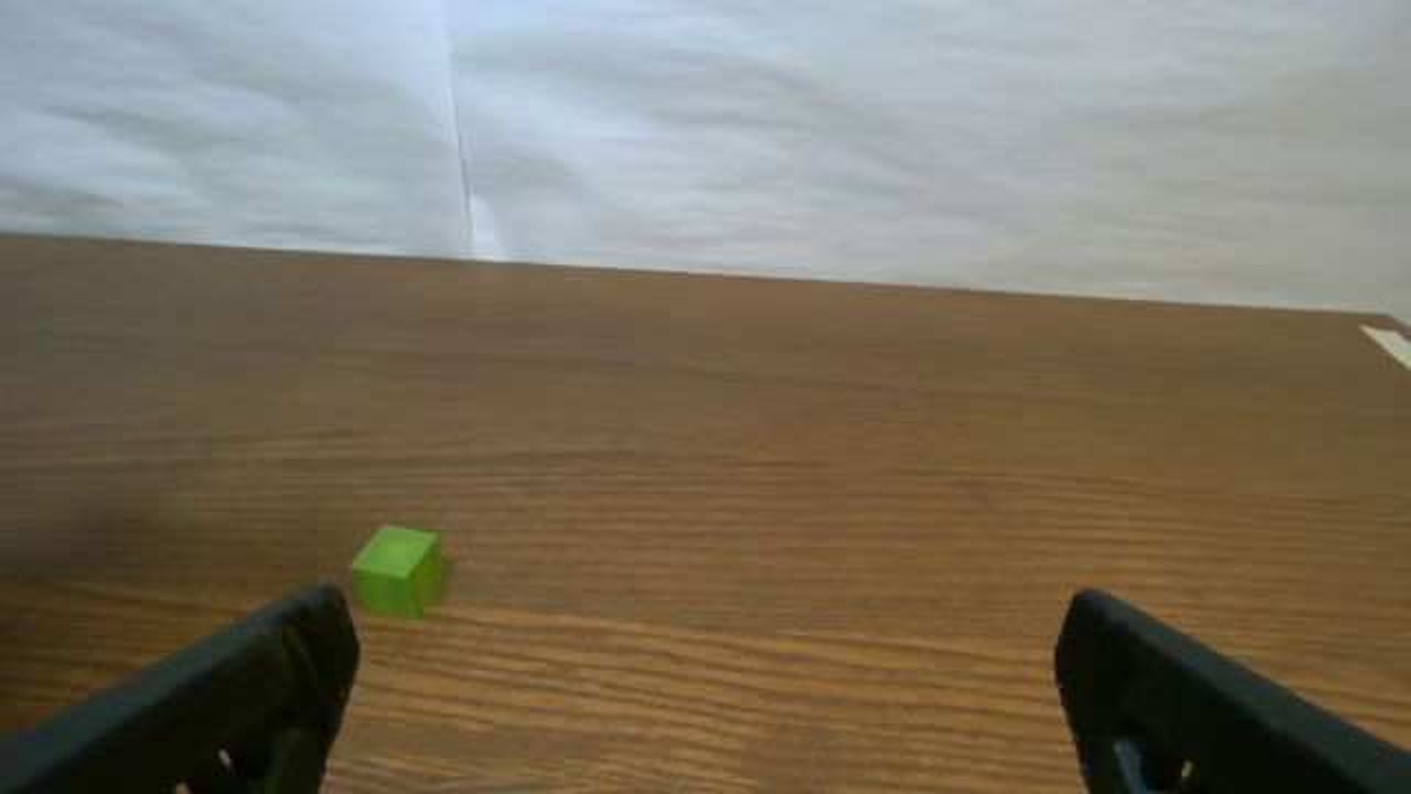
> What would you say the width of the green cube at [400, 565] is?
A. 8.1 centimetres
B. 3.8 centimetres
B. 3.8 centimetres
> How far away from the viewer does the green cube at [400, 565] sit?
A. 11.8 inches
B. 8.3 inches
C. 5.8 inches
A. 11.8 inches
